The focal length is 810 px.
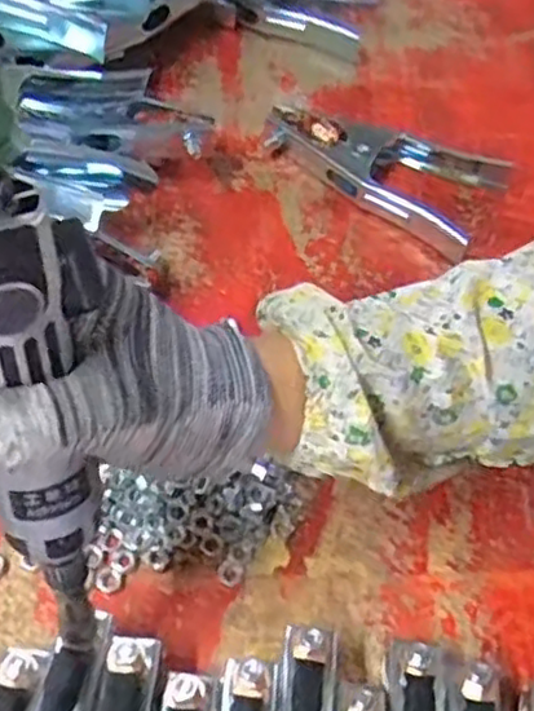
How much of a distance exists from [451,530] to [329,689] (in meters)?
0.121

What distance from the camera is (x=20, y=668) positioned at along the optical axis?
352mm

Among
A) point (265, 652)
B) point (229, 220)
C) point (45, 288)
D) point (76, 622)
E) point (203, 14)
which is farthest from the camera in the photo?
point (203, 14)

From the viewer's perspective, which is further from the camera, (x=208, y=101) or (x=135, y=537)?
(x=208, y=101)

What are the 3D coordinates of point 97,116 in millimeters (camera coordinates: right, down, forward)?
(-106, -150, 501)

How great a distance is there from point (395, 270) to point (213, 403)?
0.892ft

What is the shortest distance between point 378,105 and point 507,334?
12.50 inches

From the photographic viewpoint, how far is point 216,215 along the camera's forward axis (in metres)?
0.532

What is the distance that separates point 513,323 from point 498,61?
37.0 cm

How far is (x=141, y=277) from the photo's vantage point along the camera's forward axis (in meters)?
0.484

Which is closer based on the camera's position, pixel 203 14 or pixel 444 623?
pixel 444 623

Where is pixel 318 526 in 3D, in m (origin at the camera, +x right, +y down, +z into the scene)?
(0.027, 0.091, 0.433)

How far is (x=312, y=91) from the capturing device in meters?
0.599

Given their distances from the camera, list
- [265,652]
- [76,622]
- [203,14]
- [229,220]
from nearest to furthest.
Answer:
[76,622] < [265,652] < [229,220] < [203,14]

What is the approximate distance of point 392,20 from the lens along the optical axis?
0.624m

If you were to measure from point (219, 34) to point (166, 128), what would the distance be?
0.467 feet

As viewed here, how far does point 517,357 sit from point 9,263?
200 millimetres

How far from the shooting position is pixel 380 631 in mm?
408

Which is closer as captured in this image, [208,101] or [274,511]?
[274,511]

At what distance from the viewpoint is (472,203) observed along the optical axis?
550 mm

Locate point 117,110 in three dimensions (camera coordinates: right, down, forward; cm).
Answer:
(-9.6, -15.6, 50.9)

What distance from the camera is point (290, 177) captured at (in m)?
0.555

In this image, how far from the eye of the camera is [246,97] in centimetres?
58.8
